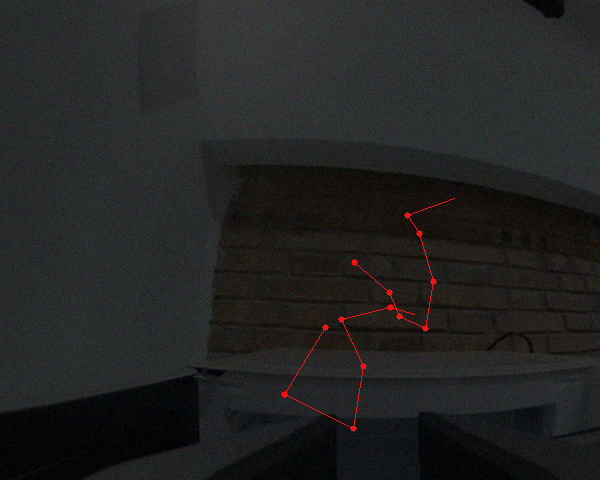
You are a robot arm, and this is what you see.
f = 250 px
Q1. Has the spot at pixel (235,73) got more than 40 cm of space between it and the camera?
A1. yes

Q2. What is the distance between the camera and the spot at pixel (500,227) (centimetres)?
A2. The depth is 53.1 cm.

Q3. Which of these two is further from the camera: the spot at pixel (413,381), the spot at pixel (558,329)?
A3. The spot at pixel (558,329) is farther.

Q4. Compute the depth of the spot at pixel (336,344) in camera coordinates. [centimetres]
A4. Around 49.2 cm.

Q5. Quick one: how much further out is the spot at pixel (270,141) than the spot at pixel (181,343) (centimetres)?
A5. By about 7.4 cm.

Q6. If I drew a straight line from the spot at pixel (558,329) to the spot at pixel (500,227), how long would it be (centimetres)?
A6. Roughly 32.6 cm in a straight line.

